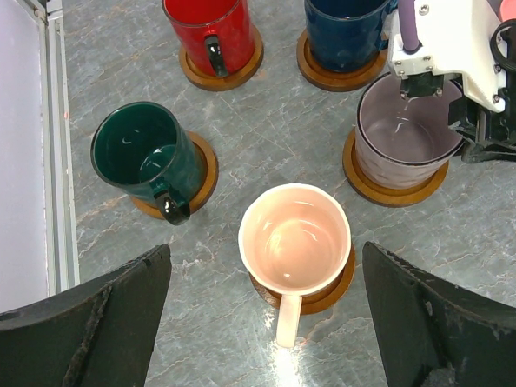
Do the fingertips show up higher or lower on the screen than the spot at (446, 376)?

Higher.

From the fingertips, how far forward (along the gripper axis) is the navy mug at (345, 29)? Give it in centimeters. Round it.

Around 27 centimeters.

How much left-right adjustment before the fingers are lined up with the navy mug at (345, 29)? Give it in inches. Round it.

Right 3 inches.

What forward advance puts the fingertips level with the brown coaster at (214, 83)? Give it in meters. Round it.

Around 0.31 meters.

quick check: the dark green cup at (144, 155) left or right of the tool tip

Left.

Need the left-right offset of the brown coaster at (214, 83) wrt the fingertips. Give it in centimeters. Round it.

Left 7 centimeters.

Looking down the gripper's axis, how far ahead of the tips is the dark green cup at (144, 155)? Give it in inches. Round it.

Around 9 inches.

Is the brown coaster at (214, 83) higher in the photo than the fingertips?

Yes.

